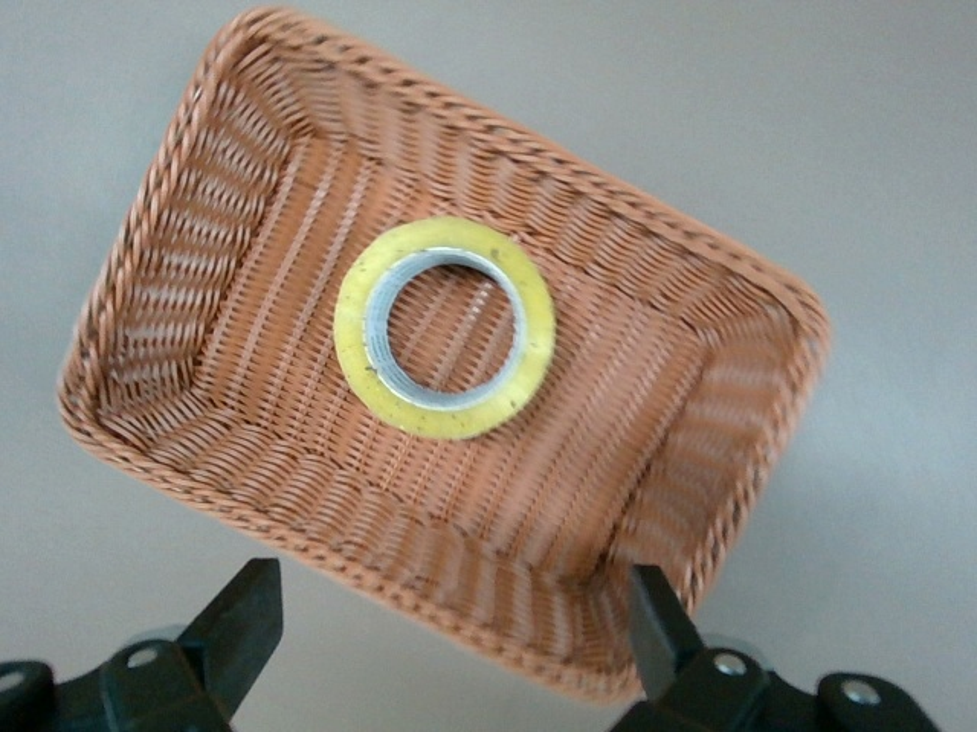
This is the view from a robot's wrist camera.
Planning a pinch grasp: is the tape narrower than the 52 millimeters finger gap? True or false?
False.
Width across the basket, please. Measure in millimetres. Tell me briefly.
342 millimeters
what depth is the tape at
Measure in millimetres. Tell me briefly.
About 298 millimeters.
